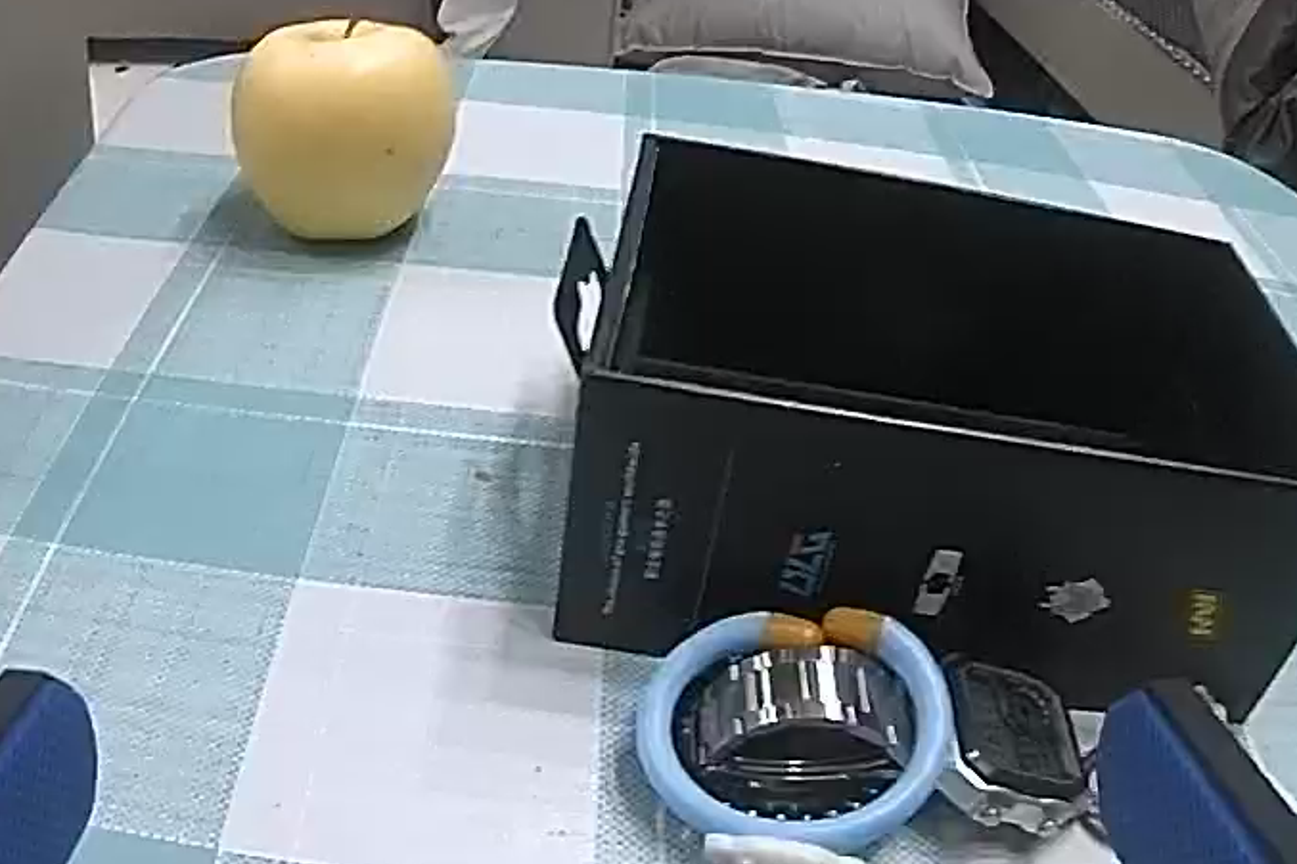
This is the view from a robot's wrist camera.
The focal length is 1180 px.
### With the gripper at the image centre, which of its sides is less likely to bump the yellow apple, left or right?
right

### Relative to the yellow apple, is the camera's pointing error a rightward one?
yes

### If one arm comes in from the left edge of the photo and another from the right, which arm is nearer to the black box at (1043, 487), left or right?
right

